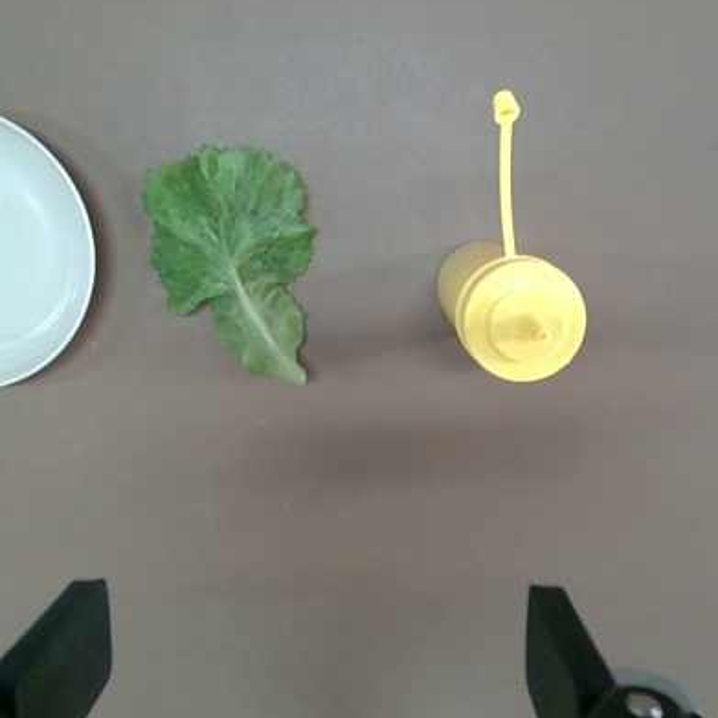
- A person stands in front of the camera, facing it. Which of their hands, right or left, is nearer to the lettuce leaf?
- right
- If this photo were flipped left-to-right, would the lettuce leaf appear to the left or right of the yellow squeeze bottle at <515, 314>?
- right
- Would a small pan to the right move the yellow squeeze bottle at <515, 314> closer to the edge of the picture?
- no
